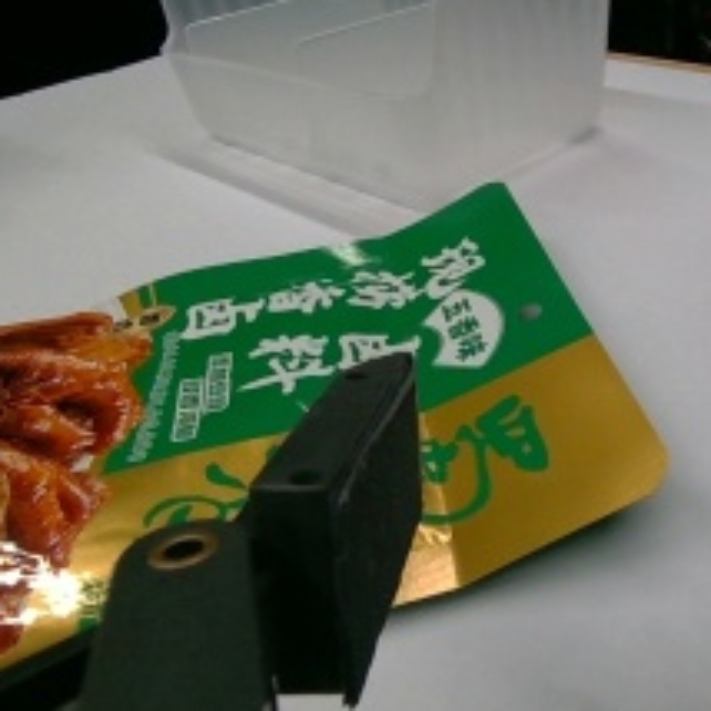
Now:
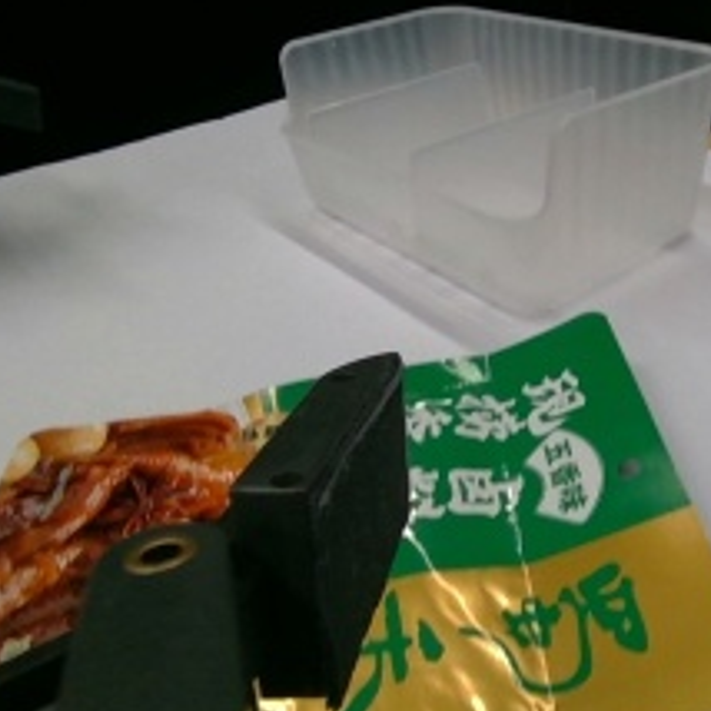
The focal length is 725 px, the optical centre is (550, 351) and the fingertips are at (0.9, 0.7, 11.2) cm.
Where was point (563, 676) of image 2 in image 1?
[460, 504]
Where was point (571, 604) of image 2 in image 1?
[469, 439]
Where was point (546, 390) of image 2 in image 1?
[445, 259]
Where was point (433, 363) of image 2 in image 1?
[322, 248]
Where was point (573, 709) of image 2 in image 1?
[470, 533]
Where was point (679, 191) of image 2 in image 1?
[581, 76]
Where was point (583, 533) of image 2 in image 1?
[482, 375]
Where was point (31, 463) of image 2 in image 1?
out of view
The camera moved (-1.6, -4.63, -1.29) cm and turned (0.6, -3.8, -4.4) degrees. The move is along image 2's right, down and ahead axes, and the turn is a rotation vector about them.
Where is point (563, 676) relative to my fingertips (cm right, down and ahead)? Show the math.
Match in image 1: (460, 504)
Lens distortion: small
Without the rotation = (460, 504) rotated by (-0.6, 3.8, 4.4) degrees = (497, 505)
Shift in y = 505 - 676 = -171 px
Pixels from centre = 505 - 351 = 154 px
Depth = (focal length * move down - pixels from centre * move ahead) / shift = (725 * (-4.63) - 154 * (-1.29)) / (-171) = (-3356.75 - (-198.66)) / (-171) = -3158.09 / (-171) = 18.5 cm
Right of the camera = (x - centre x) * depth / focal length = (563 - 550) * 18.5 / 725 = 0.3 cm
Down from the camera = (y - centre y) * depth / focal length = (676 - 351) * 18.5 / 725 = 8.3 cm
From the fingertips = (right, down, depth) - fingertips = (0.3, 8.3, 18.5) - (0.9, 0.7, 11.2) = (-0.6, 7.6, 7.3) cm
Between the fingers? no
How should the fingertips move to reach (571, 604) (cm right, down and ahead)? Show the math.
Match in image 1: (469, 439)
Lens distortion: small
Without the rotation = (469, 439) rotated by (-0.6, 3.8, 4.4) degrees = (511, 442)
Shift in y = 442 - 604 = -162 px
Pixels from centre = 442 - 351 = 91 px
Depth = (focal length * move down - pixels from centre * move ahead) / shift = (725 * (-4.63) - 91 * (-1.29)) / (-162) = (-3356.75 - (-117.39)) / (-162) = -3239.36 / (-162) = 20.0 cm
Right of the camera = (x - centre x) * depth / focal length = (571 - 550) * 20.0 / 725 = 0.6 cm
Down from the camera = (y - centre y) * depth / focal length = (604 - 351) * 20.0 / 725 = 7.0 cm
From the fingertips = (right, down, depth) - fingertips = (0.6, 7.0, 20.0) - (0.9, 0.7, 11.2) = (-0.3, 6.3, 8.8) cm
Between the fingers? no
